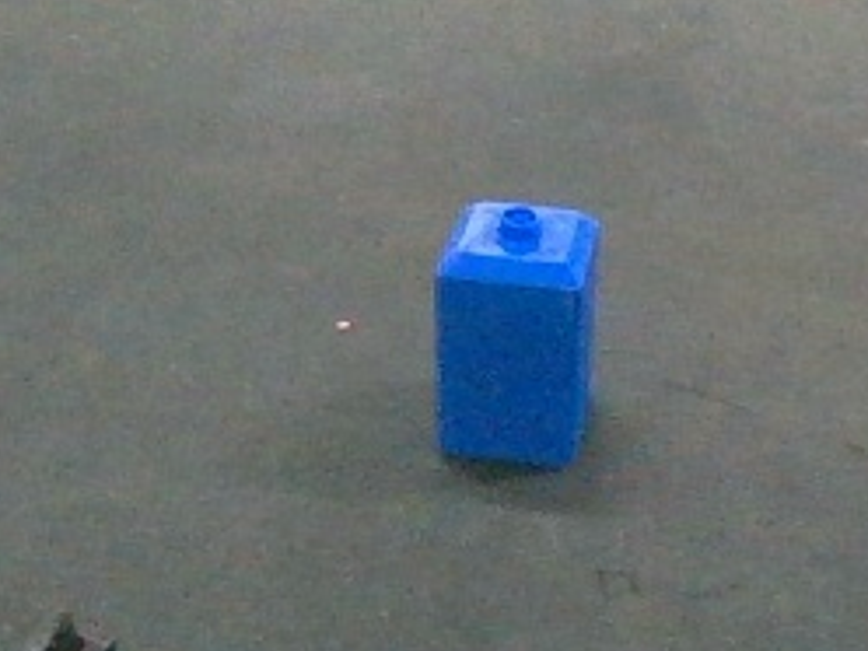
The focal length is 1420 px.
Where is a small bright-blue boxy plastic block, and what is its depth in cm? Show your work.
Pixel: (512, 292)
Edge pixels: (505, 461), (521, 206)
Size in pixels = √((521 − 505)² + (461 − 206)²) = 256 px
True size ≈ 8.2 cm
Distance = focal length × true size ÷ size in pixels = 1420 × 8.2 ÷ 256 = 45.5 cm
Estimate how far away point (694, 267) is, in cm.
57.8
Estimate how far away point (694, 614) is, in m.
0.400
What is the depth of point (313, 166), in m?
0.647
